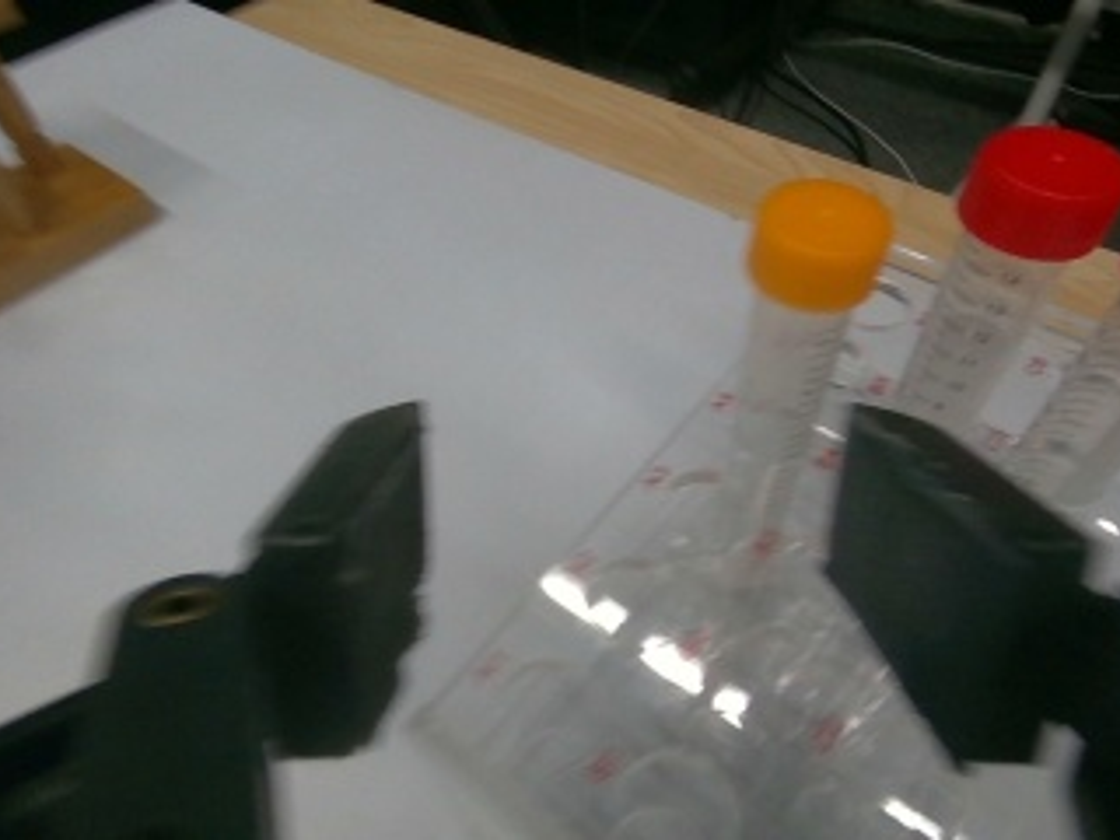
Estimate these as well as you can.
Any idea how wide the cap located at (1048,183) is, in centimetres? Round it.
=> roughly 2 cm
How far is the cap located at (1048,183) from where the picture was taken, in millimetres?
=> roughly 109 mm
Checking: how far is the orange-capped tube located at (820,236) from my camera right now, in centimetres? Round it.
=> roughly 11 cm
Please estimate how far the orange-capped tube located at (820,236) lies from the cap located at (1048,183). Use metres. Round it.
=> roughly 0.03 m
